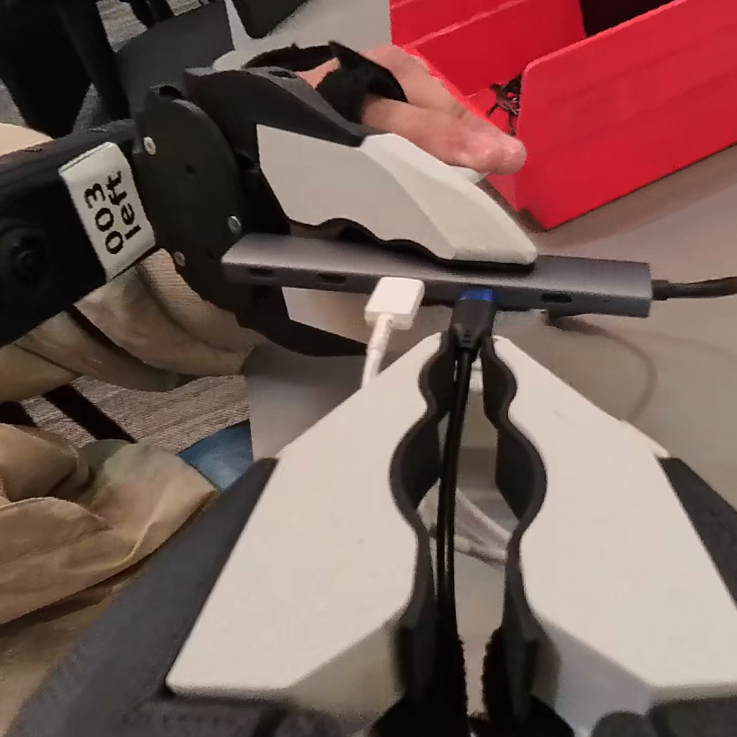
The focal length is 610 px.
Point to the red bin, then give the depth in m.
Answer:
[732,55], 0.304 m

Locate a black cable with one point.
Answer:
(448, 463)

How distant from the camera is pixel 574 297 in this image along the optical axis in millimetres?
156

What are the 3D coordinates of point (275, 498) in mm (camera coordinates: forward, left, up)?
(91, 12, -19)

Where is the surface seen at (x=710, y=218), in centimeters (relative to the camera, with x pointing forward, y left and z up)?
(32.0, -19.6, 8.4)

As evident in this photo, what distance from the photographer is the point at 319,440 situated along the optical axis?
10.1 cm

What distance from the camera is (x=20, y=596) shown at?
295mm

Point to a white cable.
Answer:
[394, 302]

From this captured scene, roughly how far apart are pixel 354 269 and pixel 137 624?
0.119m

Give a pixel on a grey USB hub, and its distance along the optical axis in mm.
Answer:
(574, 279), 158 mm

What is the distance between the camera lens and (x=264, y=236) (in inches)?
7.73

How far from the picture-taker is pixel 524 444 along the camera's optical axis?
9.5 cm

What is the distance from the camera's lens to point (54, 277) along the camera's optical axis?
21.0cm

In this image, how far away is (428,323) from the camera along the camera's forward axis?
0.185 metres

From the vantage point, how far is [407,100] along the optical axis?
220 mm
